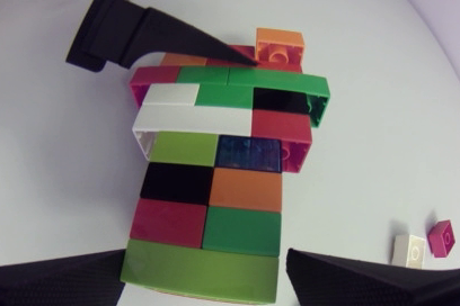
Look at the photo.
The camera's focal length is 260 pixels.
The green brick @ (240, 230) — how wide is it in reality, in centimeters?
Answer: Probably around 1.8 centimeters.
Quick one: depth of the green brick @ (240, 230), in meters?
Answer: It's roughly 0.103 meters from the lens.
